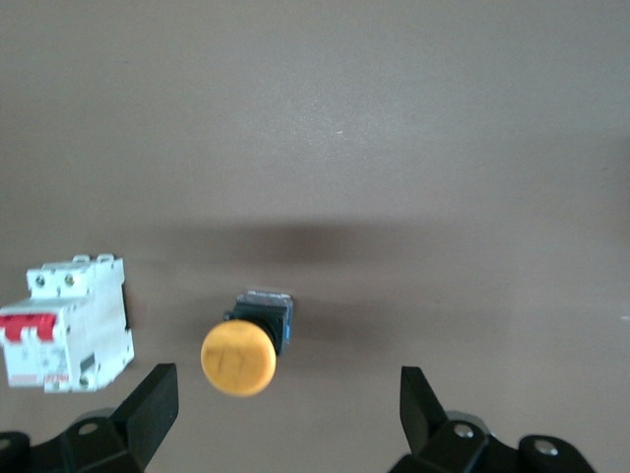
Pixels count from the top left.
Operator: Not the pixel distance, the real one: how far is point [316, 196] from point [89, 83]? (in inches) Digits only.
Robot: 6.7
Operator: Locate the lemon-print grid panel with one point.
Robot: no lemon-print grid panel visible
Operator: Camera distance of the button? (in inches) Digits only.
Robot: 7.5
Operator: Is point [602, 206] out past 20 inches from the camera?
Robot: no
